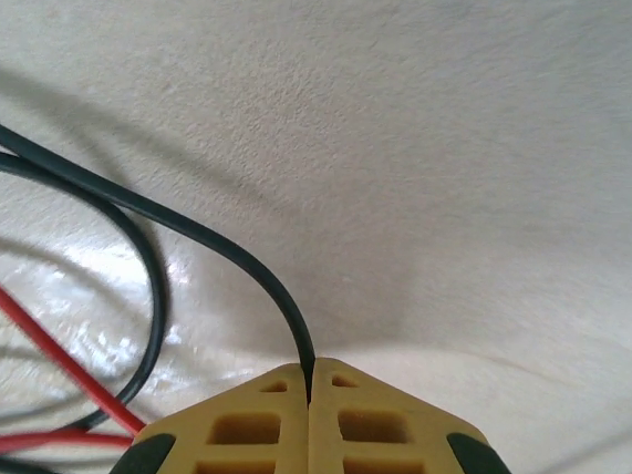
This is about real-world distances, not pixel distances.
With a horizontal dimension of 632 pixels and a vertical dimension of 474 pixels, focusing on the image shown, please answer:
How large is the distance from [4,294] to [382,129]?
0.290 ft

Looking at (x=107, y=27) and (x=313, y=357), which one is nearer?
(x=107, y=27)

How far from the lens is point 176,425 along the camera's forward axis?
0.07m

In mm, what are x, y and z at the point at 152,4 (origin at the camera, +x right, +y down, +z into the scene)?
(-28, -39, 72)

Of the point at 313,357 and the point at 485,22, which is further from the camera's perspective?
the point at 313,357

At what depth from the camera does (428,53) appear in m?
0.08

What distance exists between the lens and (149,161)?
0.08 m

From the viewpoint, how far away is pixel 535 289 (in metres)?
0.10

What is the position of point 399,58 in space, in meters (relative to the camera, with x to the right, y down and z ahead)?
(0.015, -0.032, 0.077)

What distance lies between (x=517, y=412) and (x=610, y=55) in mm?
85

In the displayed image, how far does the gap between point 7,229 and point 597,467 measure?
16.0cm

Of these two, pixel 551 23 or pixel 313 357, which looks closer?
pixel 551 23

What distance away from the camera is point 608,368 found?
108mm

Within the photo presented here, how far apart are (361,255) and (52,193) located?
6.4cm

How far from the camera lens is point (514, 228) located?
9.2 centimetres

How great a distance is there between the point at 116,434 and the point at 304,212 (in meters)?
0.08

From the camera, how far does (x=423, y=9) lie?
7.4cm

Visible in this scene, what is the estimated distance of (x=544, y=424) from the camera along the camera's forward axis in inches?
4.55

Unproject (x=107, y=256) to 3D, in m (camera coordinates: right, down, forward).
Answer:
(-0.044, 0.004, 0.092)

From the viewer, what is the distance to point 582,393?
0.365ft
